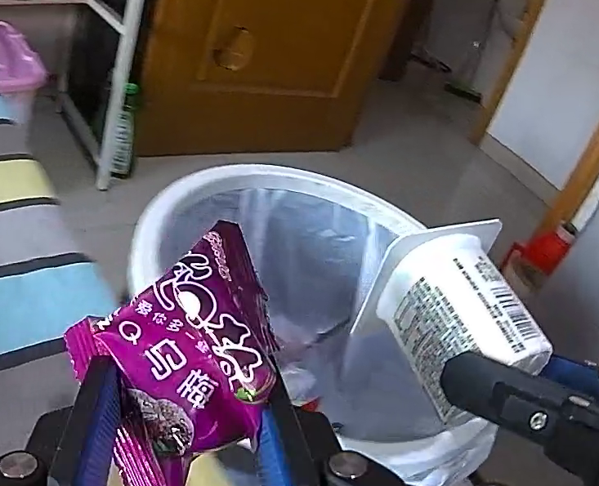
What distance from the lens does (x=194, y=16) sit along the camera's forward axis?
1.098m

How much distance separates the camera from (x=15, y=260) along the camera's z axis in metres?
0.223

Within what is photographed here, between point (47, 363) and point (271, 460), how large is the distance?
14.3 centimetres

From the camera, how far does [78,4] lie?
1.111 meters

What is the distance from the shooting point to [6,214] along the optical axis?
0.244 m

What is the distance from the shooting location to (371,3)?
4.564 feet

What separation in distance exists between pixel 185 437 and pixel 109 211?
1.052 metres

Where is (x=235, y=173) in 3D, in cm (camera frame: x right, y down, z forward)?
(-4.5, -5.0, 35.5)

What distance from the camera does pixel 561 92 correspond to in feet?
7.093

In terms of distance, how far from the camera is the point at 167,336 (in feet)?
0.333

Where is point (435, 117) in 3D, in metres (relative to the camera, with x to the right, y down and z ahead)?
(0.790, -0.690, 2.708)

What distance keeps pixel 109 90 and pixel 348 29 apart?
0.736m

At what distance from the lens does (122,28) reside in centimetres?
90.1

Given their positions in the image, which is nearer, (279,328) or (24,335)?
(24,335)

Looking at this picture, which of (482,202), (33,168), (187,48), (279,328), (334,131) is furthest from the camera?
(482,202)

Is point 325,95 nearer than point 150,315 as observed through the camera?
No

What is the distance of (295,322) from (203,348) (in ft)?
1.172

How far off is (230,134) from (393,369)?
1133 mm

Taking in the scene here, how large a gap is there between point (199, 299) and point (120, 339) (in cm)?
2.0

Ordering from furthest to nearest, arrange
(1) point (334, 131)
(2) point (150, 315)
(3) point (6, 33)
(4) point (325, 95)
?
(1) point (334, 131) > (4) point (325, 95) > (3) point (6, 33) > (2) point (150, 315)

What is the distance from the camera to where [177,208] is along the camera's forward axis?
0.305m

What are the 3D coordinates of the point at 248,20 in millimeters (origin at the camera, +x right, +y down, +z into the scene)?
(-109, -565, 1191)

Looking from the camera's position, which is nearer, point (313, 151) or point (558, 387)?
point (558, 387)
